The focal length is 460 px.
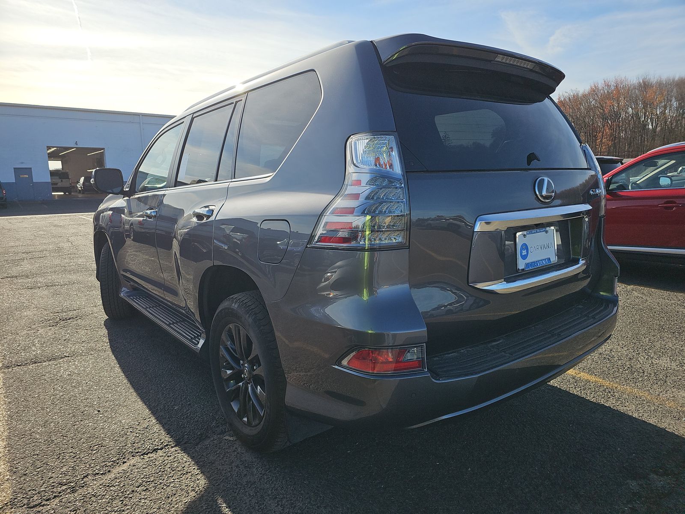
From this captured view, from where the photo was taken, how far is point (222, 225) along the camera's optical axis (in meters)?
2.33

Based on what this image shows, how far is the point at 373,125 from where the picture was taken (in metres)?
1.75

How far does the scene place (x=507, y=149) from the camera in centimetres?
206

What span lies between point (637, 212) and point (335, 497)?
5108 mm

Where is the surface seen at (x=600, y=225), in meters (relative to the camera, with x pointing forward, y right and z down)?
(2.52, 1.41, -0.17)

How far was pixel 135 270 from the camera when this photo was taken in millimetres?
3777

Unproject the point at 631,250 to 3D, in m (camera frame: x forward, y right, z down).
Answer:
(5.50, 3.44, -0.07)

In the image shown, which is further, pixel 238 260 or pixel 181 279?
pixel 181 279

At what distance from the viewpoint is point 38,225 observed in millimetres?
15414

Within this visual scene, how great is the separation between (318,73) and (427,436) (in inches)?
74.7

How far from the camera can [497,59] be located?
6.86 ft

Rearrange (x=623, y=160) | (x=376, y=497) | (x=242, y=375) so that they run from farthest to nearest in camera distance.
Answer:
(x=623, y=160), (x=242, y=375), (x=376, y=497)

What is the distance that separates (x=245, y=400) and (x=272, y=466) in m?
0.34

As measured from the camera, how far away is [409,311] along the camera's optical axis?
5.45ft

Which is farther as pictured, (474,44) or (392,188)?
(474,44)

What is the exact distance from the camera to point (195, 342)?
2727mm

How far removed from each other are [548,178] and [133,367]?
10.1ft

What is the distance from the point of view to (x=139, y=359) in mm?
3621

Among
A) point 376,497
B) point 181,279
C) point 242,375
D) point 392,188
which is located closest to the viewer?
point 392,188

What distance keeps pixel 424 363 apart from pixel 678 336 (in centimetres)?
324

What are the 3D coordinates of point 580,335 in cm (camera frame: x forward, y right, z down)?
(213, 110, 36)

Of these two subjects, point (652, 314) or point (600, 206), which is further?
point (652, 314)

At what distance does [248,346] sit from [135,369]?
1672 mm
